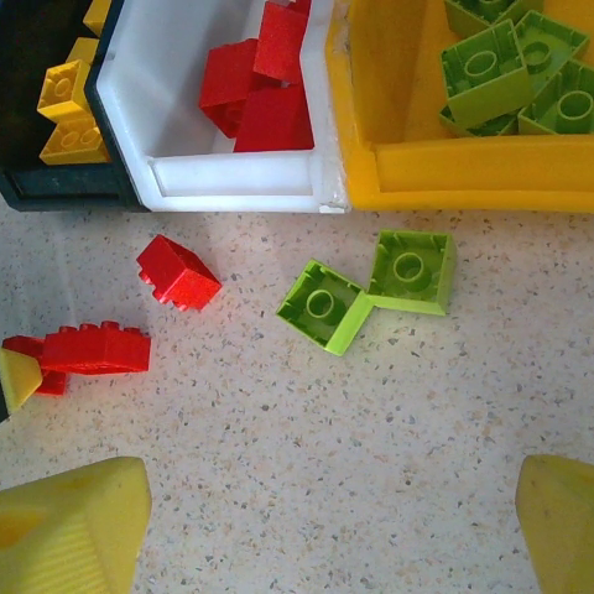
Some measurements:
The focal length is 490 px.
Q1. Before grasping the yellow plastic bin at (x=496, y=173), what lateral and vertical alignment move is needed? No need to be exact.
A1. Lining the jaws up with the yellow plastic bin at (x=496, y=173) requires a translation of 6 cm to the right and 3 cm up.

Q2. the 3d offset from hand to the white bin at (x=225, y=180) in hand frame
No need to be exact.
A2. In the end effector's own frame, reaching the white bin at (x=225, y=180) takes a move of 5 cm to the left, 2 cm up and 17 cm forward.

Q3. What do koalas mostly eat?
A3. Eucalyptus leaves

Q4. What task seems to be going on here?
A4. Toy bricks are being sorted by colour into separate containers.

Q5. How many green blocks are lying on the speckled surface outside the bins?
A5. Two green blocks

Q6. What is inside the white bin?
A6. Red blocks

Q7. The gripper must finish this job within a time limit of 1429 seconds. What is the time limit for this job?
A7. The time limit is 1429 seconds.

Q8. You're looking through the wrist camera. How would you move to aim straight at the black bin at (x=1, y=162)? No need to be exact.
A8. Lining up the fingers on the black bin at (x=1, y=162) means moving them 20 cm to the left and 2 cm up.

